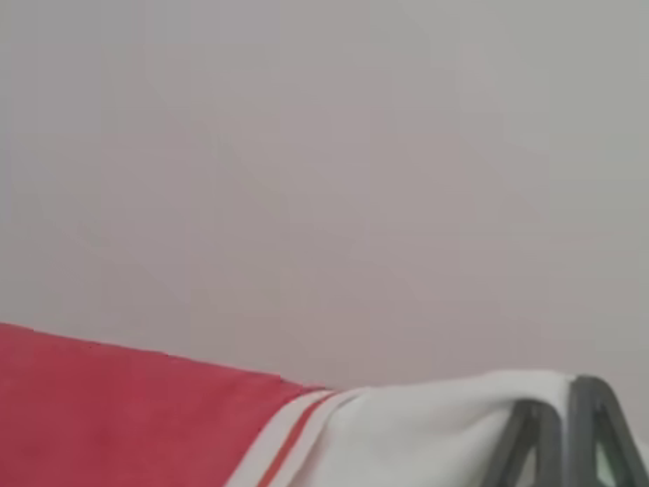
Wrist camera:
Need to know the nearer one: the spot at pixel column 51, row 284 or the spot at pixel column 410, row 272. Reply in plain English.
Pretty sure it's the spot at pixel column 410, row 272.
Along the viewing direction, how far away is the spot at pixel column 202, row 333? Roughly is fine. Reply in plain English.
Depth: 0.42 m.
What's the camera depth reading for the spot at pixel column 324, row 68? Roughly is fine. Reply in plain English.
Maybe 0.33 m.
Which is nearer to us in this shot, the spot at pixel column 32, row 288 or the spot at pixel column 327, row 211? Reply in plain English.
Should be the spot at pixel column 327, row 211.
Find the depth of the spot at pixel column 60, row 289. Roughly is fine. Reply in plain English.
Maybe 0.43 m.
Could you work out the distance between the spot at pixel column 202, row 333 and the spot at pixel column 324, row 68? Roughly is fine. Reply in plain English.
I get 0.17 m.
Using depth, how far is the spot at pixel column 327, row 211 from the spot at pixel column 51, row 284? Roughly is fine. Reply in plain English.
Roughly 0.17 m.
